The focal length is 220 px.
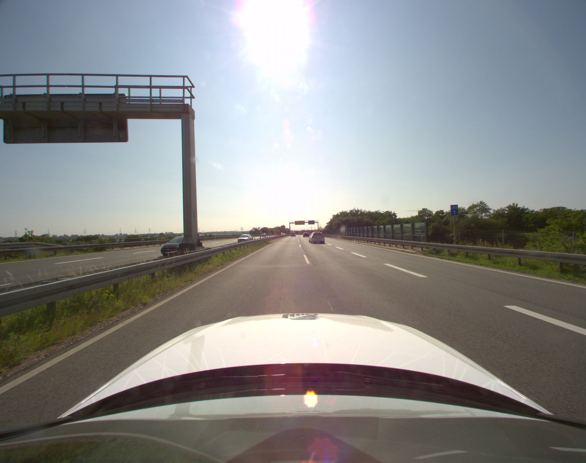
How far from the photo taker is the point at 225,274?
808 centimetres

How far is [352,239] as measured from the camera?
121ft

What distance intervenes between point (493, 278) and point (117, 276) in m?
10.5

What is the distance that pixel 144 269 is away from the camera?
5630 mm

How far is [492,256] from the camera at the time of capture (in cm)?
1059

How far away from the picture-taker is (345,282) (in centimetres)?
660

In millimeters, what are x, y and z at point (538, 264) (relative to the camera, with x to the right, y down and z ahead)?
(9344, 1329, 8501)

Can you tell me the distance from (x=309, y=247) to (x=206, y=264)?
42.6 feet

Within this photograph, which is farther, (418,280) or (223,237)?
(223,237)

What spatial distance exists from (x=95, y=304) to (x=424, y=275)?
8820 millimetres

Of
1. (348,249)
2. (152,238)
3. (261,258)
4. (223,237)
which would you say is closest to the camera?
(261,258)

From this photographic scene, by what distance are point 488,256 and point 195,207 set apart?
1366 cm

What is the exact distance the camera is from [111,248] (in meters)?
22.3

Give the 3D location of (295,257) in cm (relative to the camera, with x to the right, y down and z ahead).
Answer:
(-9, 161, 1329)

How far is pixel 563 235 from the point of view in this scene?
379 inches

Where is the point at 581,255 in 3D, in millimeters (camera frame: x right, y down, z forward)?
(8766, 764, 6765)

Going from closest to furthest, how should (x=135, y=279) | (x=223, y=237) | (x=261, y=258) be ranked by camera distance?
1. (x=135, y=279)
2. (x=261, y=258)
3. (x=223, y=237)

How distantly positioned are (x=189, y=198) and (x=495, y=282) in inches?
432

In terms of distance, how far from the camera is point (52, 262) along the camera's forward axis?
13625 millimetres

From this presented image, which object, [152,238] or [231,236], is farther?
[231,236]

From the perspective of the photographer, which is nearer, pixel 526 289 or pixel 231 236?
pixel 526 289

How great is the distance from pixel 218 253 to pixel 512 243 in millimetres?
15945

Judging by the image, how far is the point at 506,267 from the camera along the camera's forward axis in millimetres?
8887
